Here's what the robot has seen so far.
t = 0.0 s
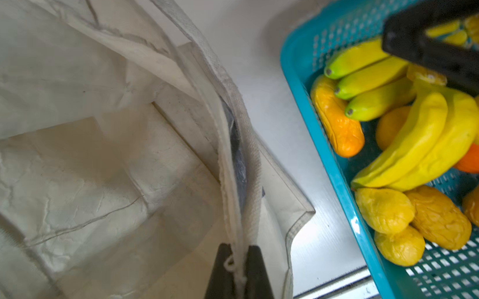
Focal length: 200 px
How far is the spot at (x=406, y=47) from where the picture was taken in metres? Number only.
0.083
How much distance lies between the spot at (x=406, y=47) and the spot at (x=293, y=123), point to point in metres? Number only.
0.249
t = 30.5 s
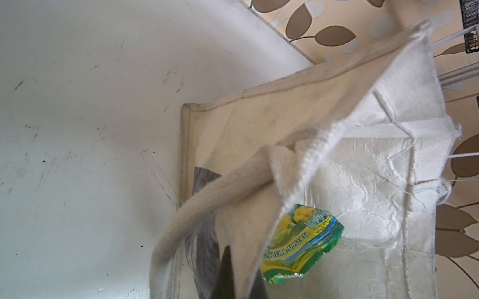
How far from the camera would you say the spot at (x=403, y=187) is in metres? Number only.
0.237
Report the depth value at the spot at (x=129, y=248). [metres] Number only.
0.249
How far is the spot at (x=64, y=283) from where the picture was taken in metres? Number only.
0.210
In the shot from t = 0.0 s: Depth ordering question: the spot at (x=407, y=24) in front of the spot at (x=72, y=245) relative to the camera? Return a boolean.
true
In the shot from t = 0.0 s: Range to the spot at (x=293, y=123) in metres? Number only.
0.331
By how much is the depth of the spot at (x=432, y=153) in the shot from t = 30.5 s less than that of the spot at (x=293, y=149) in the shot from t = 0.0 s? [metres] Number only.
0.135
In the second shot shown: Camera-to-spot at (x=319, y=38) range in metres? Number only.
0.582
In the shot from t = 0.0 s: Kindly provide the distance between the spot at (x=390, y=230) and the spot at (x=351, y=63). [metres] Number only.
0.202
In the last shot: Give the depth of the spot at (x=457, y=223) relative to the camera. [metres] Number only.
0.608
